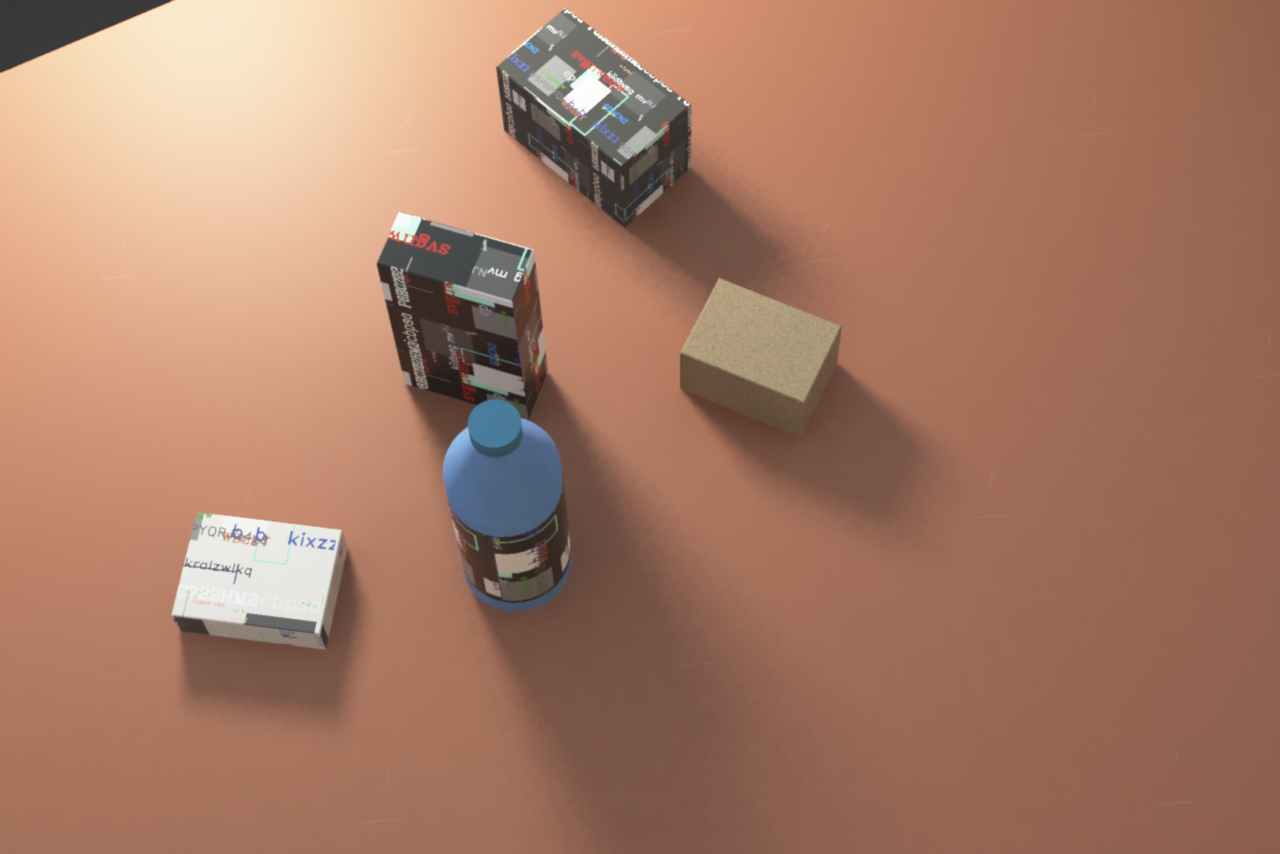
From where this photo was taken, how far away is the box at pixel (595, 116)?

153 cm

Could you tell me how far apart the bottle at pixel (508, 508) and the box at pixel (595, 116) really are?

32 cm

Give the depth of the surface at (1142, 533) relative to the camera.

147 cm

